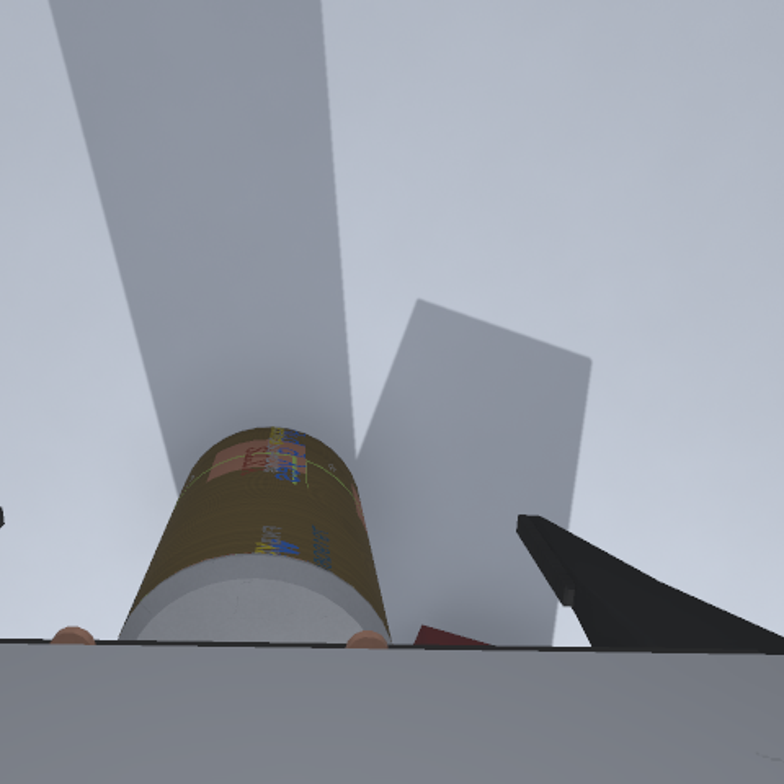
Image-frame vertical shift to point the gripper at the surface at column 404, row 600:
down
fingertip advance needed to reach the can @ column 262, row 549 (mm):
21
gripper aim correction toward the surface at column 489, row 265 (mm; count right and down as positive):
[78, -42]
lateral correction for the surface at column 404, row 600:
right
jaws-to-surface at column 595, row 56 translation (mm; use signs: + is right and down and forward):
[111, -114, 130]
